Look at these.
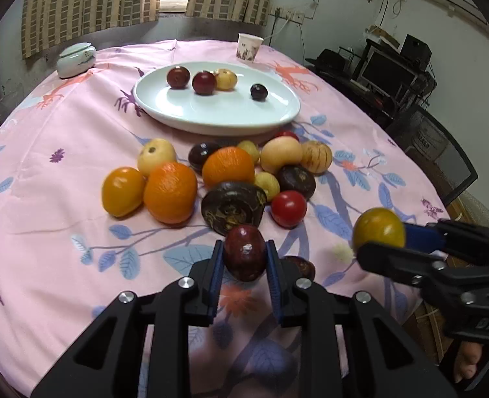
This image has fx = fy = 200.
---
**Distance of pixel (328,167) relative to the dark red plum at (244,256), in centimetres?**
Straight line: 16.4cm.

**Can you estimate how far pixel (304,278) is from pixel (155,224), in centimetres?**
Around 12.0cm, point to point.

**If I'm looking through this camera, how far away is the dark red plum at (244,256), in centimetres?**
Approximately 10.2cm.

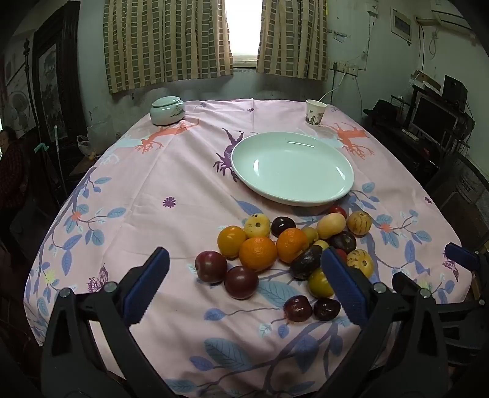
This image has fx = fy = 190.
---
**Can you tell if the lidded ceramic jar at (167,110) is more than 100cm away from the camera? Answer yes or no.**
no

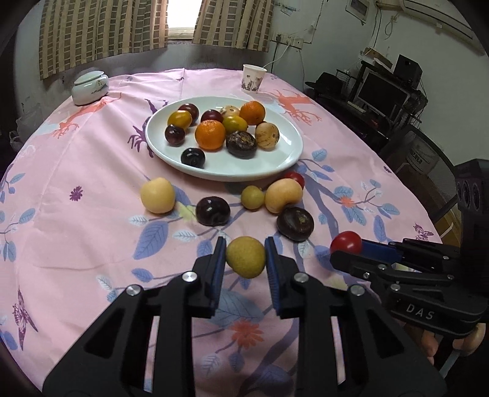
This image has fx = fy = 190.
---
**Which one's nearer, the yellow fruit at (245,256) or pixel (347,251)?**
The yellow fruit at (245,256) is in front.

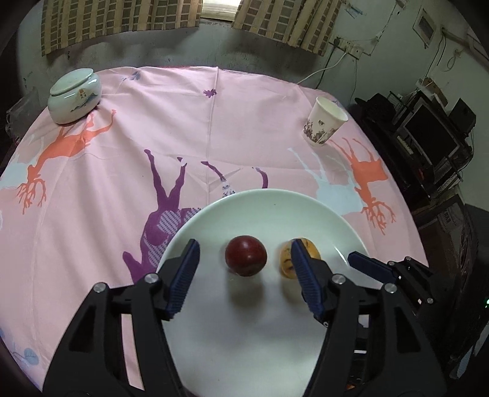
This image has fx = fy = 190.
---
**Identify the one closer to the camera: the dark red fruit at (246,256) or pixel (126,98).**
It looks like the dark red fruit at (246,256) is nearer.

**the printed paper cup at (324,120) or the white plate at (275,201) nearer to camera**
The white plate sits closer.

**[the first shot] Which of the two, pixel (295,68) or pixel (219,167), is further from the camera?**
Pixel (295,68) sits farther back.

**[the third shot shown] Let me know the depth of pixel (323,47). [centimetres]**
About 102.9cm from the camera.

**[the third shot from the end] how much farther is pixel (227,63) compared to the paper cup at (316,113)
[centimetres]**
Pixel (227,63) is farther by 44.3cm.

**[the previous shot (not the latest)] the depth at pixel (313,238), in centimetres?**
Close to 20.6cm.

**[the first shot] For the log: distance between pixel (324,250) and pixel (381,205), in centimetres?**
Around 12.2cm, point to point.

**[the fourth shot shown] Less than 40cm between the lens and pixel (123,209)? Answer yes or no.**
yes

